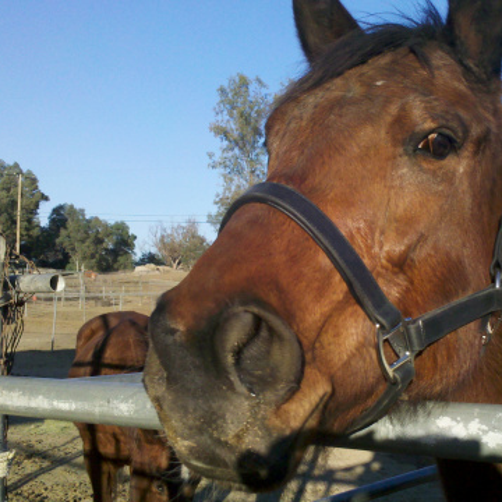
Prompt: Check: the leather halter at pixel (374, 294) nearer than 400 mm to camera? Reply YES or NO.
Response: NO

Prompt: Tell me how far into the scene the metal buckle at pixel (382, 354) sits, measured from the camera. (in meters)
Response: Estimated at 0.597 m.

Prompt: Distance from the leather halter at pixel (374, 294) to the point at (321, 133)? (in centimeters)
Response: Best guess: 19.0 cm.

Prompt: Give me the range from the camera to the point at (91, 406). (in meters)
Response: I'd estimate 0.575 m.

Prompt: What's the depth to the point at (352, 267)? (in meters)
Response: Somewhere near 0.593 m.

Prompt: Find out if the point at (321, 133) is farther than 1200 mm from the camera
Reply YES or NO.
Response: NO

